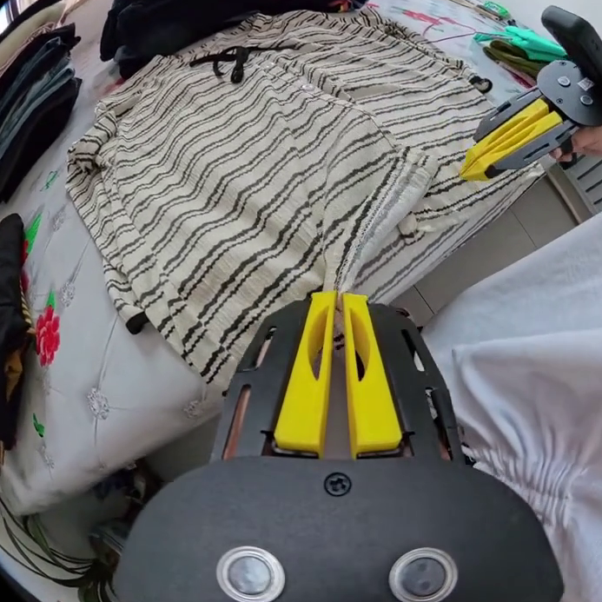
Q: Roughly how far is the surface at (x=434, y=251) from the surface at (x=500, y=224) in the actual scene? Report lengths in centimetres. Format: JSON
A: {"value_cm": 139.0}
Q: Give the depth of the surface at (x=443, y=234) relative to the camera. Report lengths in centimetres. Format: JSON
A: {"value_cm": 23.4}
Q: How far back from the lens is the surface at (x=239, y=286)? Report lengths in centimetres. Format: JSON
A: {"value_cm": 21.9}
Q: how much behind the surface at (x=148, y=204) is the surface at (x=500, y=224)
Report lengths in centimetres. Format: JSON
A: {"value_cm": 84.2}
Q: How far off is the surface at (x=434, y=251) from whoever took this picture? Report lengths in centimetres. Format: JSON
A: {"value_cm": 24.0}
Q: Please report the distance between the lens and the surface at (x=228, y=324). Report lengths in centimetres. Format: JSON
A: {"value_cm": 21.8}
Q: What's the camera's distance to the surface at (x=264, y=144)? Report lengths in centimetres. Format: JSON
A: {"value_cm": 25.5}
